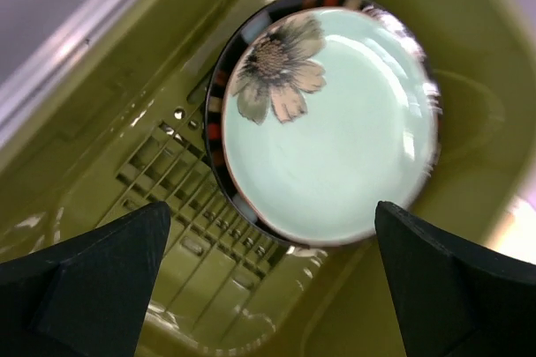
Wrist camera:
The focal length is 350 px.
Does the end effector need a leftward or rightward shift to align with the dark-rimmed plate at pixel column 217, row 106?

Left

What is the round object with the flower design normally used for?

It is normally used for serving or holding food.

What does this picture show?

A pale green plate with a dark patterned rim and a flower design rests in an olive-green plastic basin with a slotted bottom, with two black gripper fingers in the foreground.

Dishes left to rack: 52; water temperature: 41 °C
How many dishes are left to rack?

There are 52 dishes left to rack.

